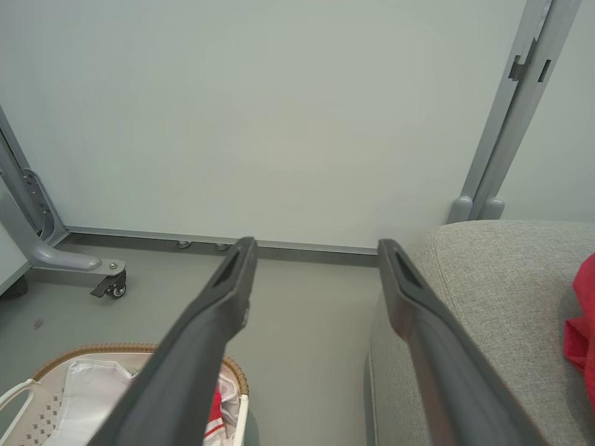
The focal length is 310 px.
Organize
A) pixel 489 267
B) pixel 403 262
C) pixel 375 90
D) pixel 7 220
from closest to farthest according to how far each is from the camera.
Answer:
pixel 403 262 → pixel 489 267 → pixel 375 90 → pixel 7 220

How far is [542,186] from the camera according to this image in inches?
22.68

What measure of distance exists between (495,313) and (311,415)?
368mm

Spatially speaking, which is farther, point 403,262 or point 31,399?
point 31,399

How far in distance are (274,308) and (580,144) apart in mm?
672

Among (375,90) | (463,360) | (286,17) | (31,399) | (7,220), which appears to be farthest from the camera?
(7,220)

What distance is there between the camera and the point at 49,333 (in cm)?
61.4

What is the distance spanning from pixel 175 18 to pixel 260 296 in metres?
0.552

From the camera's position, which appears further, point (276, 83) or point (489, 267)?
point (276, 83)

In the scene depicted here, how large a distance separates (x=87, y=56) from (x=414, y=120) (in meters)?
0.593

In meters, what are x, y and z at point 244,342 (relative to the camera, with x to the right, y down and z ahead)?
(-0.103, 0.236, 0.599)

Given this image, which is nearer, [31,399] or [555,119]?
[31,399]

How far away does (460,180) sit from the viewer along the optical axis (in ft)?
1.946

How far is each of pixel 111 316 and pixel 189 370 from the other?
714 millimetres

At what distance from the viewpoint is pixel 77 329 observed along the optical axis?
623 mm

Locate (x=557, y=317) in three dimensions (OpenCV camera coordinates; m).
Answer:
(0.209, 0.076, 0.231)

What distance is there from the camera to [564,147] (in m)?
0.528

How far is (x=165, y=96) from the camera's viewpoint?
56.0 cm

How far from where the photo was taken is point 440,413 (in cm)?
6.1

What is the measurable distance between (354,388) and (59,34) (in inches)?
31.50

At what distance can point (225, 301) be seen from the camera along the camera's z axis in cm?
8.2

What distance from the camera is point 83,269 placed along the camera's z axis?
659mm

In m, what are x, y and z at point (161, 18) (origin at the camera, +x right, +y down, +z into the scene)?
(-0.220, -0.331, 0.486)
